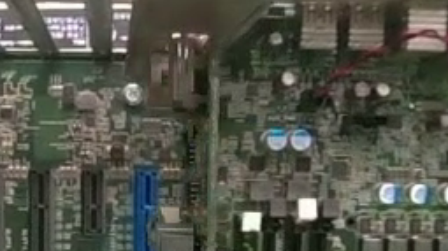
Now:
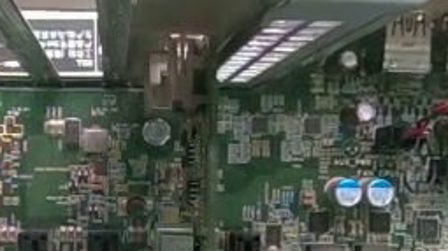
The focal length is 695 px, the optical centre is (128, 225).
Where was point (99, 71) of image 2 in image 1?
[89, 47]
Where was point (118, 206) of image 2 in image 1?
[104, 150]
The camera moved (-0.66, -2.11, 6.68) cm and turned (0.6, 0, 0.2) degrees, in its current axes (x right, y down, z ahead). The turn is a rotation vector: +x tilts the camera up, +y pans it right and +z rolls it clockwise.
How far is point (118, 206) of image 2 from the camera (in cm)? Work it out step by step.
Match in image 1: (104, 150)
Lens distortion: small
Without the rotation = (104, 150) rotated by (-0.6, 0, -0.2) degrees = (104, 157)
Shift in y = 157 − 206 = -49 px
Pixels from centre = 157 − 225 = -68 px
Depth = (focal length × move down − pixels from centre × move ahead) ÷ shift = (695 × (-2.11) − (-68) × 6.68) ÷ (-49) = (-1466.45 − (-454.24)) ÷ (-49) = -1012.21 ÷ (-49) = 20.7 cm
